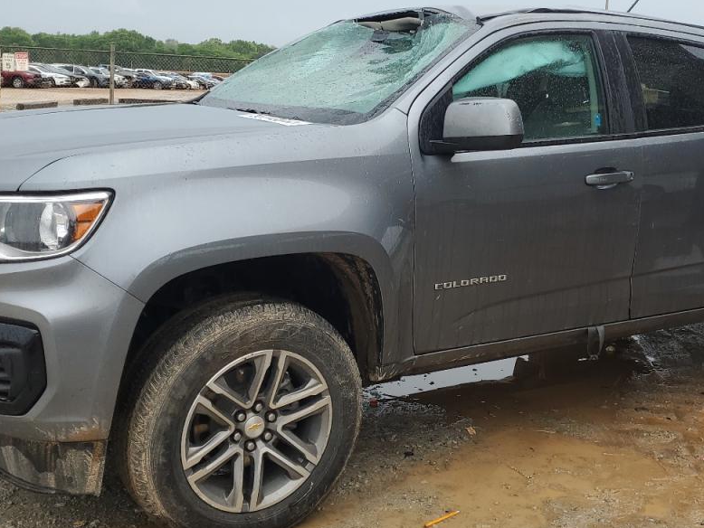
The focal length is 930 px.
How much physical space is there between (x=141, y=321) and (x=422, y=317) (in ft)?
3.31

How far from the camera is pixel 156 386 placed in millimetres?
2937

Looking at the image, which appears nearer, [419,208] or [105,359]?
[105,359]

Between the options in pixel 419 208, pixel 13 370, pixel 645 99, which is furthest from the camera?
pixel 645 99

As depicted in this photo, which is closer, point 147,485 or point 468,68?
point 147,485

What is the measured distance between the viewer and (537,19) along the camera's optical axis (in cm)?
378

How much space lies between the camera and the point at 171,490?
118 inches

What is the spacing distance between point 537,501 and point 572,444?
645mm

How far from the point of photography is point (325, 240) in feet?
10.2

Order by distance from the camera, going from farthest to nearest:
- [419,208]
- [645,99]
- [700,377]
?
[700,377], [645,99], [419,208]

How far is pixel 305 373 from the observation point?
10.5ft

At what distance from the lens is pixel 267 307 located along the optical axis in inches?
122

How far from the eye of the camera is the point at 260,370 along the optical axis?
10.1 feet

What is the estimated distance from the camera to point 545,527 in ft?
11.2

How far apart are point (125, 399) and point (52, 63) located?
23.8 metres

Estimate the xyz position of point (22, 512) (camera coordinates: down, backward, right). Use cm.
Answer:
(91, -350, -121)

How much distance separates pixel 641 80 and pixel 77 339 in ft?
8.68

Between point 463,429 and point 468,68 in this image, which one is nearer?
point 468,68

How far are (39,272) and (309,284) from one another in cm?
106

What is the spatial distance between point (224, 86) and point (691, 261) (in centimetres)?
230

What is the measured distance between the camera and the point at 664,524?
3.43 m

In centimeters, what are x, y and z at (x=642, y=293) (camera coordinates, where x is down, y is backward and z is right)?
(13, -404, 128)

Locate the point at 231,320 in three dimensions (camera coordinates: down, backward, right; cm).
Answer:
(18, -302, -39)
